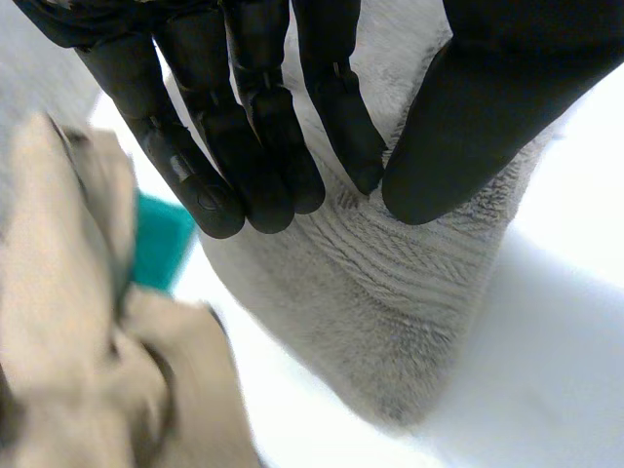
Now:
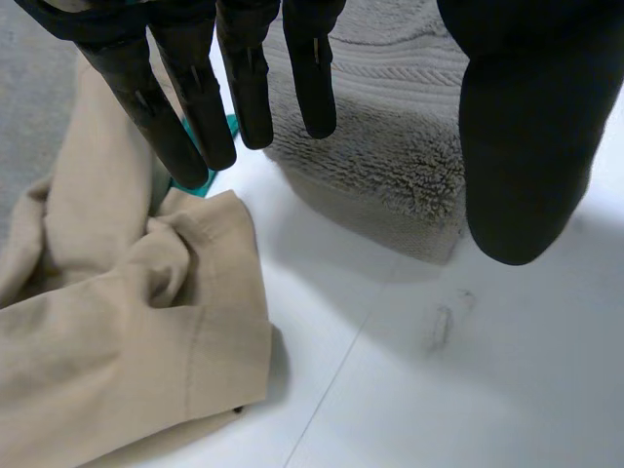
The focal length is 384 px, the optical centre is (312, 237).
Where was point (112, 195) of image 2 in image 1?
[72, 310]
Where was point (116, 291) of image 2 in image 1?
[92, 436]
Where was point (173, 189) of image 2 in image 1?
[135, 286]
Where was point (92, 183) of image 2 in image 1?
[47, 298]
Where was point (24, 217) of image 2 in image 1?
out of view
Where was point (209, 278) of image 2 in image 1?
[188, 401]
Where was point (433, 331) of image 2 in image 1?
out of view
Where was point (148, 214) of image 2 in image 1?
[113, 320]
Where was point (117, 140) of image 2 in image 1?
[71, 245]
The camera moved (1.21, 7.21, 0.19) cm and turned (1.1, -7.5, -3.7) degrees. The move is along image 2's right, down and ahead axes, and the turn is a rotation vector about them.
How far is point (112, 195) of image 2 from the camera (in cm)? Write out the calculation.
Same point in image 1: (72, 310)
Lens distortion: small
With the camera's turn undone = (72, 310) rotated by (-1.1, 7.5, 3.7) degrees = (132, 299)
Disparity in y = 299 - 195 = 104 px
Pixels from centre = 299 - 237 = 62 px
Depth = (focal length × move down - pixels from centre × move ahead) / disparity = (384 × 7.21 - 62 × 0.19) / 104 = (2768.64 - 11.78) / 104 = 2756.86 / 104 = 26.5 cm
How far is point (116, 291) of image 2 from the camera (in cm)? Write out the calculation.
Same point in image 1: (92, 436)
Lens distortion: small
With the camera's turn undone = (92, 436) rotated by (-1.1, 7.5, 3.7) degrees = (141, 420)
Disparity in y = 420 - 291 = 129 px
Pixels from centre = 420 - 237 = 183 px
Depth = (focal length × move down - pixels from centre × move ahead) / disparity = (384 × 7.21 - 183 × 0.19) / 129 = (2768.64 - 34.77) / 129 = 2733.87 / 129 = 21.2 cm
